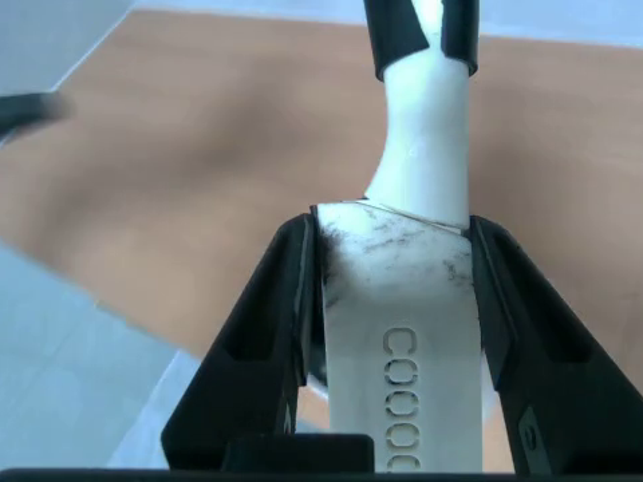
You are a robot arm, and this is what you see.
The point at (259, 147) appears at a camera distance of 0.685 metres.
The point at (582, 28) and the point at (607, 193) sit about 0.281 metres from each other.
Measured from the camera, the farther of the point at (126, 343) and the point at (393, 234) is the point at (126, 343).
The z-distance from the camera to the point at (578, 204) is 0.468 metres.
